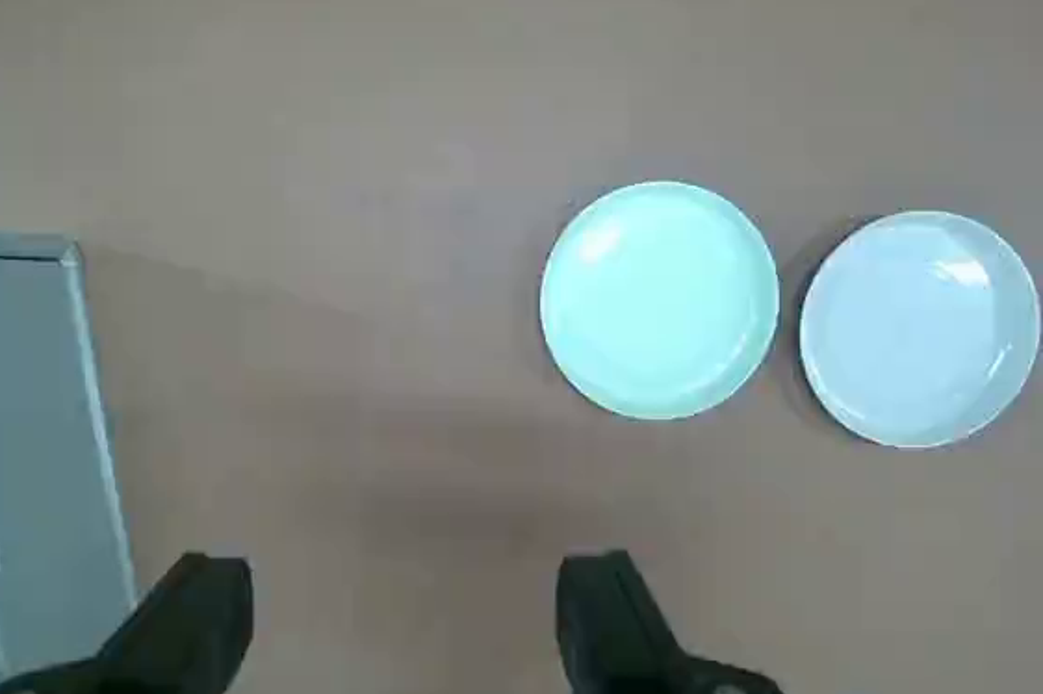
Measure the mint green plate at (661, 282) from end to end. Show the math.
Physical span ≈ 18.5 cm
Endpoints: (540, 300), (778, 300)
Apparent span = 778 - 540 = 238 px
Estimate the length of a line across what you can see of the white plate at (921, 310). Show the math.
Physical span ≈ 18.5 cm
Endpoints: (919, 212), (919, 446)
Apparent span = 446 - 212 = 234 px
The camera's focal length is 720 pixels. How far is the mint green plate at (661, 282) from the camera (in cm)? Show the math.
Distance from the camera = focal length * physical span / apparent span = 720 * 18.5 / 238 = 56.0 cm
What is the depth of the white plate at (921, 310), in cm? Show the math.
Distance from the camera = focal length * physical span / apparent span = 720 * 18.5 / 234 = 56.9 cm
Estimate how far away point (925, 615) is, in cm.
58.9
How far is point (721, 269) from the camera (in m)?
0.57
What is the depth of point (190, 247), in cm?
57.6
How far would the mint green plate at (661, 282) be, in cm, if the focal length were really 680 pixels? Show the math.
Distance from the camera = focal length * physical span / apparent span = 680 * 18.5 / 238 = 52.9 cm
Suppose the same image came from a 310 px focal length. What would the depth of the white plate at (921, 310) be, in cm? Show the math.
Distance from the camera = focal length * physical span / apparent span = 310 * 18.5 / 234 = 24.5 cm
